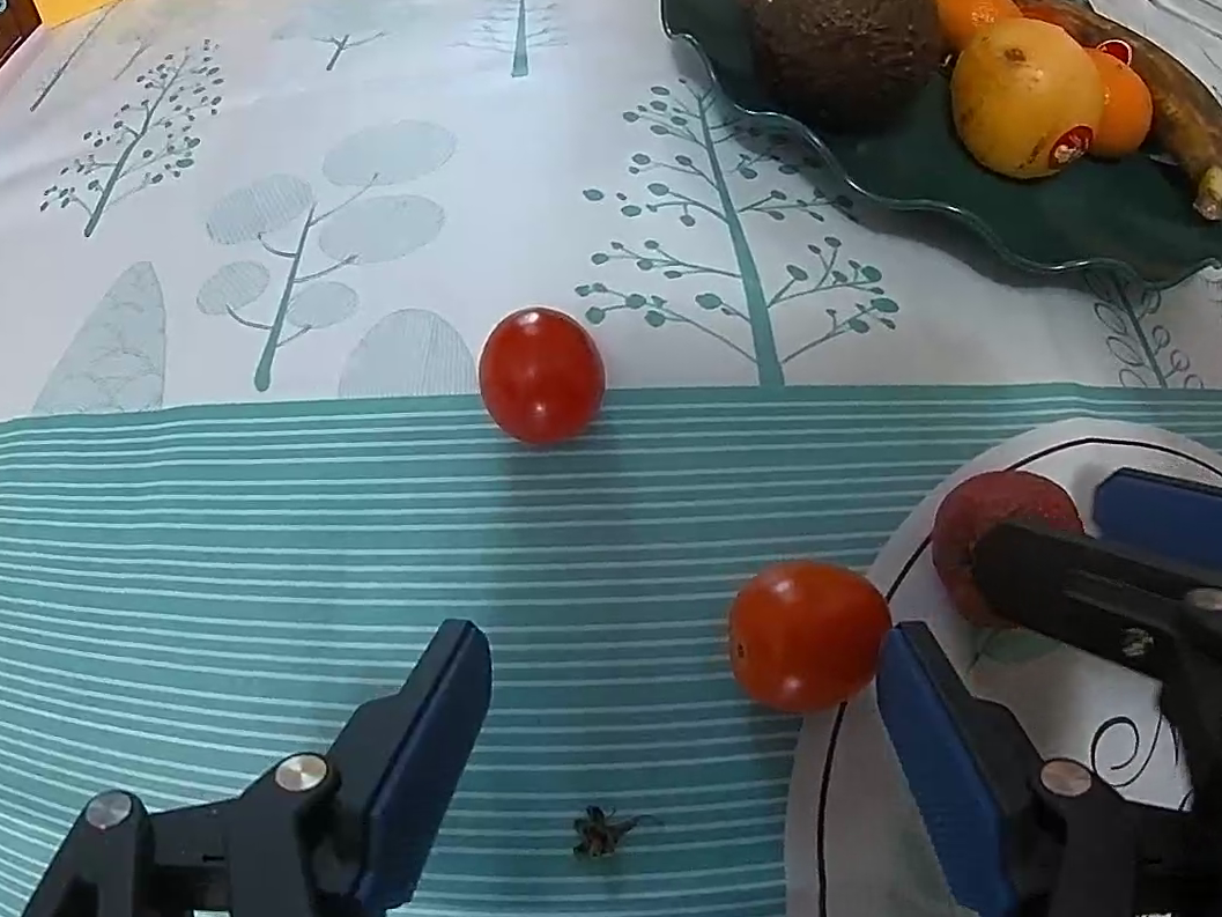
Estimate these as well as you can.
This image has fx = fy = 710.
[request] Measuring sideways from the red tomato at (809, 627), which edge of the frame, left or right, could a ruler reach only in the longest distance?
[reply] Left.
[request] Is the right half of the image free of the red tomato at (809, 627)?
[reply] No.
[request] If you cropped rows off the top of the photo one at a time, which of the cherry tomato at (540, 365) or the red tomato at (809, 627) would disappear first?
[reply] The cherry tomato.
